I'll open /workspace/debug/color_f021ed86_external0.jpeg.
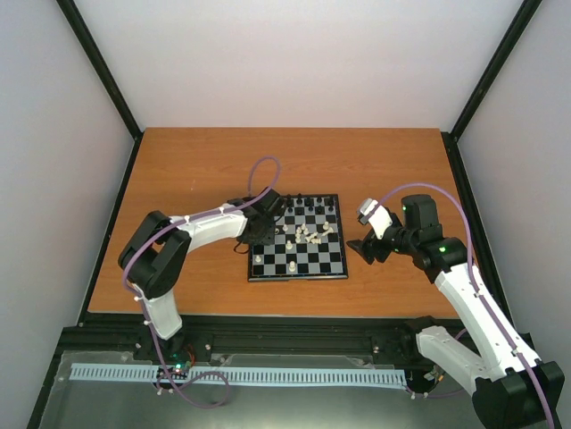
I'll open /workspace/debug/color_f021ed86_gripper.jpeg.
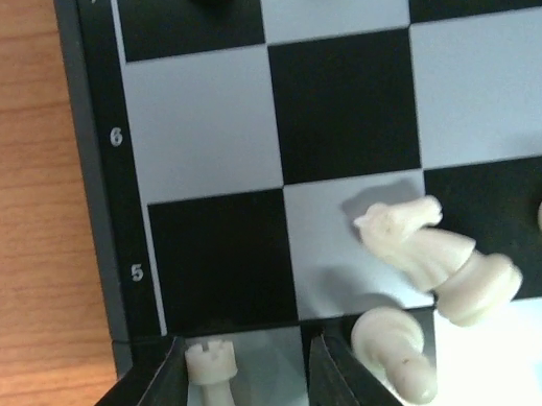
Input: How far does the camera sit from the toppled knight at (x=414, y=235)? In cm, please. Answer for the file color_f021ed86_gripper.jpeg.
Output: 8.7 cm
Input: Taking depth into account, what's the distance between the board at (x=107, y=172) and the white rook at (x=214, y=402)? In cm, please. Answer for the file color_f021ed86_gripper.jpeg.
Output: 5.7 cm
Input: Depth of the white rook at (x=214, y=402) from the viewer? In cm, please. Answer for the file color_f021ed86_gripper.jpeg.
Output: 8.8 cm
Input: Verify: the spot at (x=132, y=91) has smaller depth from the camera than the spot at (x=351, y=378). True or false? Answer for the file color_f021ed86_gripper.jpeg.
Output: false
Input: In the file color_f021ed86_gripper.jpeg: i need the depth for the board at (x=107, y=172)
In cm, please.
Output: 9.2 cm
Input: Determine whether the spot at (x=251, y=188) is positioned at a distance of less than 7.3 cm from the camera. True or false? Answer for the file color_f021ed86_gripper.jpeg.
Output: false
